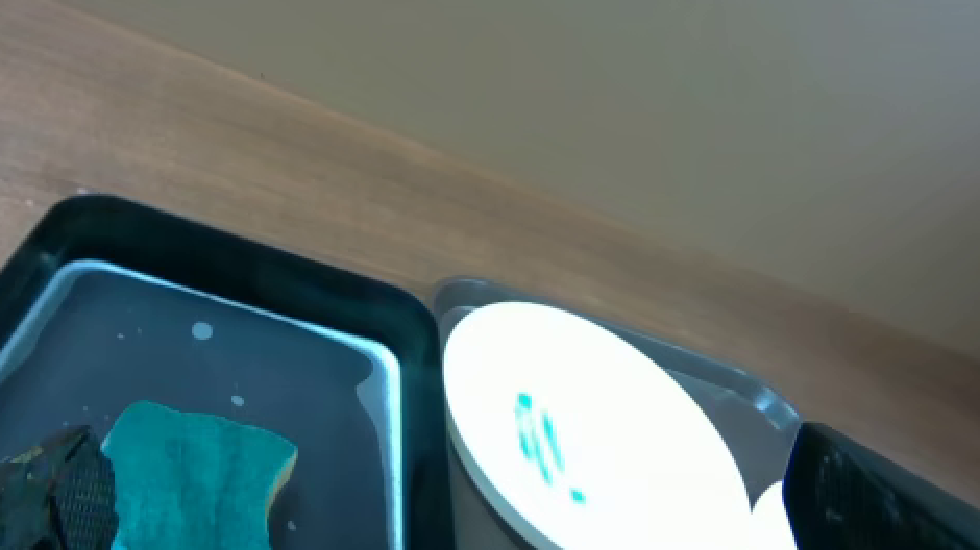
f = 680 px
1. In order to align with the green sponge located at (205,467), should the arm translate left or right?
Left
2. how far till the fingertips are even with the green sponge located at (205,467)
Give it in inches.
4.0 inches
